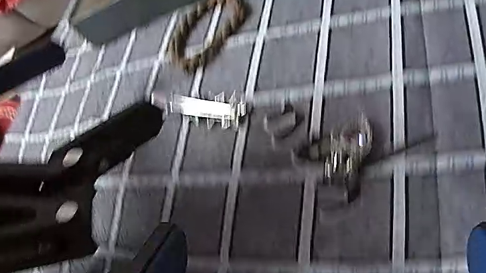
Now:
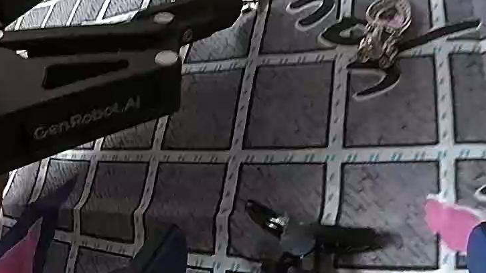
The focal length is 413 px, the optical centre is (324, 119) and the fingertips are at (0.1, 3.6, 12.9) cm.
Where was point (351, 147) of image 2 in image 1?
[317, 263]
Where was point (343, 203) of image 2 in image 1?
out of view
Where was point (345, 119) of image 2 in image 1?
[312, 237]
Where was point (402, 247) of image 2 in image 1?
out of view
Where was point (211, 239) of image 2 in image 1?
out of view
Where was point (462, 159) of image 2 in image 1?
out of view
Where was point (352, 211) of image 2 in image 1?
out of view
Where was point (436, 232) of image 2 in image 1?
out of view
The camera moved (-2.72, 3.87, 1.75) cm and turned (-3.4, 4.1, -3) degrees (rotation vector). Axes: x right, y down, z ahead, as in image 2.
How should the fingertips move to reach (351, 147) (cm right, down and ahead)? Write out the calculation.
Same point in image 1: (317, 263)
Lens distortion: too large to triangulate
Depth ≈ 14.6 cm
Right of the camera = (x - centre x) * depth / focal length = (351 - 324) * 14.6 / 413 = 1.0 cm
Down from the camera = (y - centre y) * depth / focal length = (147 - 119) * 14.6 / 413 = 1.0 cm
From the fingertips = (right, down, depth) - fingertips = (1.0, 1.0, 14.6) - (0.1, 3.6, 12.9) = (0.9, -2.6, 1.7) cm
Is that point where the fingertips would close? no
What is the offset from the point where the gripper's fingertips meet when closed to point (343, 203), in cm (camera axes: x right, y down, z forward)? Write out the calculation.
Same point in image 1: out of view, so can't triangulate
Depth ≈ 13.7 cm
Right of the camera = (x - centre x) * depth / focal length = (343 - 324) * 13.7 / 413 = 0.6 cm
Down from the camera = (y - centre y) * depth / focal length = (203 - 119) * 13.7 / 413 = 2.8 cm
From the fingertips = (right, down, depth) - fingertips = (0.6, 2.8, 13.7) - (0.1, 3.6, 12.9) = (0.5, -0.8, 0.8) cm
Is that point where the fingertips would close? maybe
